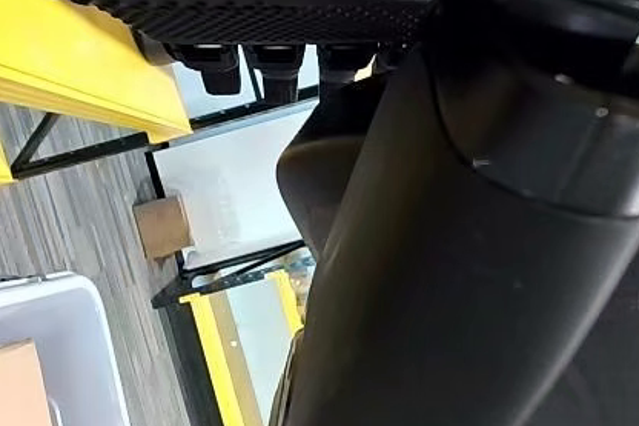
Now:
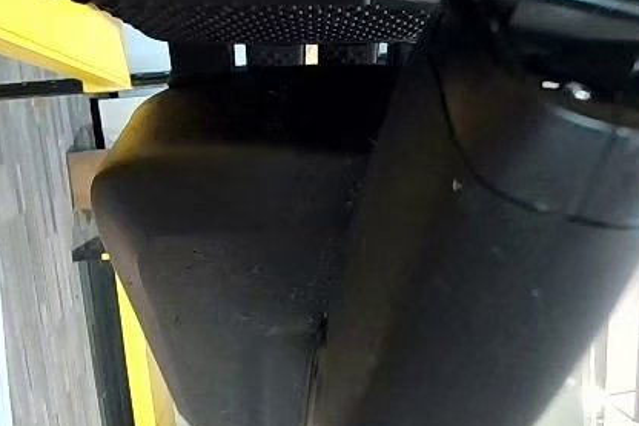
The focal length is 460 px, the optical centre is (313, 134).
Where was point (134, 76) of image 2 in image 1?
[192, 120]
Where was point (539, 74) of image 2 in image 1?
on the gripper
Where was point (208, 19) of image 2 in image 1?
on the gripper
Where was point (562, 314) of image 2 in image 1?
on the gripper
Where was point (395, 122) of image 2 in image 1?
on the gripper
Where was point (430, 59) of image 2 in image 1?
on the gripper
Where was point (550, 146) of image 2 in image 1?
on the gripper
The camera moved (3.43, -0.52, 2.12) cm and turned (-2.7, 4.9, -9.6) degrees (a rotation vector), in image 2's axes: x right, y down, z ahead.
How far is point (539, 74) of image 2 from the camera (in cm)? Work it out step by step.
Same point in image 1: it moves with the camera, so can't triangulate
Depth by eye ≈ 6.0 cm
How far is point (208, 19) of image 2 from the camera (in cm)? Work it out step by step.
Same point in image 1: it moves with the camera, so can't triangulate
Depth by eye ≈ 8.7 cm
